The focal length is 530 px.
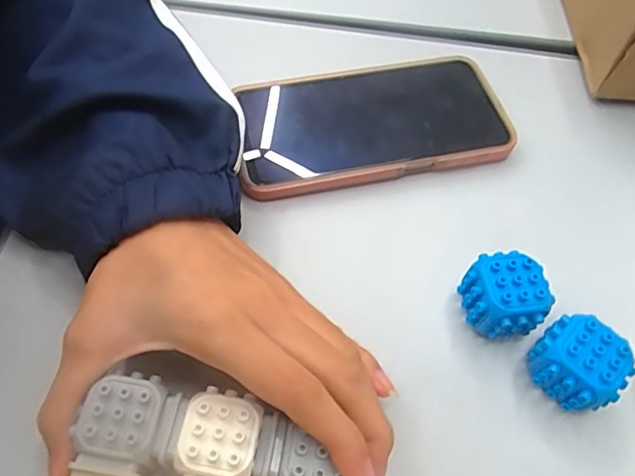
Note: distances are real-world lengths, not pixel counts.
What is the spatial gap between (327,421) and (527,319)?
0.112 m

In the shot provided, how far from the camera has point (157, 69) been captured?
0.276 meters

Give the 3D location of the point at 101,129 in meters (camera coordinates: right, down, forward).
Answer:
(-0.103, -0.052, 0.251)

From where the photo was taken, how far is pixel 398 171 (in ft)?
1.013

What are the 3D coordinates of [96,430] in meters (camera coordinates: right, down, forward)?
(-0.084, 0.073, 0.201)

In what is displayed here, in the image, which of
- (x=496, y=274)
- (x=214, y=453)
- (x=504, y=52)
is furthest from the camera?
(x=504, y=52)

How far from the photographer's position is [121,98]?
10.11 inches

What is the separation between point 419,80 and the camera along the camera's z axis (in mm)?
340

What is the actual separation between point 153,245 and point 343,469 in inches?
4.65

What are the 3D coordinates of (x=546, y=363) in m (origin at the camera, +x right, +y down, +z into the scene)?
(0.102, 0.056, 0.238)

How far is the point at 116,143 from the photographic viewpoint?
0.805 ft

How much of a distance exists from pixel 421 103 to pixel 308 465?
226mm

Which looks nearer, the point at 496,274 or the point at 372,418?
the point at 372,418

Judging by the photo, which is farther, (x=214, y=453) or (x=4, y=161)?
(x=4, y=161)

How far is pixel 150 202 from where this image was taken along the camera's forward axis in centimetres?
23.3

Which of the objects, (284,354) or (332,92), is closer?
(284,354)

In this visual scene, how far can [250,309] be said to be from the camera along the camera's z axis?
0.207 meters

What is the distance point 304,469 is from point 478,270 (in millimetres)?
122

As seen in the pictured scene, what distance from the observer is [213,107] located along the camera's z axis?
10.63 inches

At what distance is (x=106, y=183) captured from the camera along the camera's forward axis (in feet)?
0.779

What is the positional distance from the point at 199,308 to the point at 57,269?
0.376ft

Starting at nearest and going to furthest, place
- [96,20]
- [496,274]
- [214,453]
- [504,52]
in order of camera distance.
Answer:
[214,453], [496,274], [96,20], [504,52]
